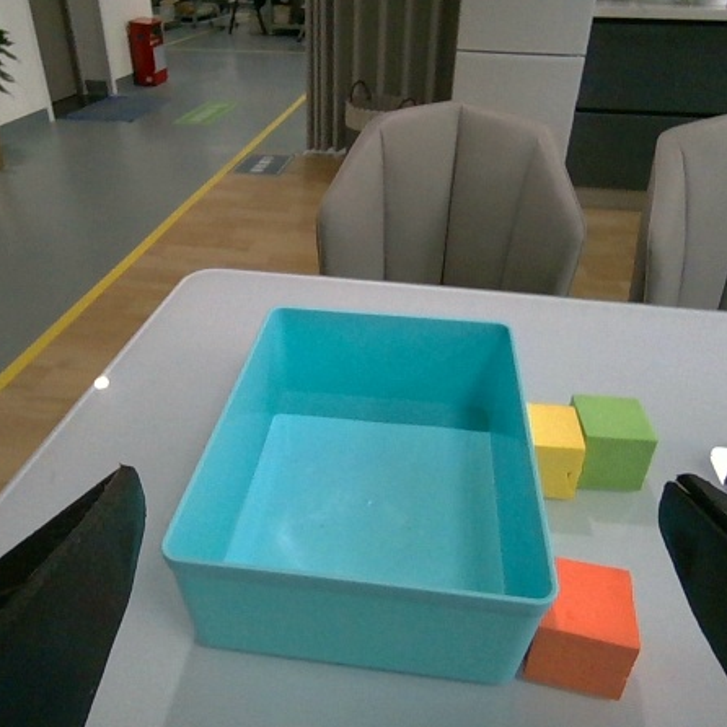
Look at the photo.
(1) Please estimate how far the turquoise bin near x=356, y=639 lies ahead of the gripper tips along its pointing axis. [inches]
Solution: approx. 7.5 in
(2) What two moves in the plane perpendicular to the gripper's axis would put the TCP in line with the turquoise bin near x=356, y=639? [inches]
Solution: right 0.1 in, down 11.5 in
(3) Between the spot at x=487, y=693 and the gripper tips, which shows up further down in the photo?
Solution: the spot at x=487, y=693
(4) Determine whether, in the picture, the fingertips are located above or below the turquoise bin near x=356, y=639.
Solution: above
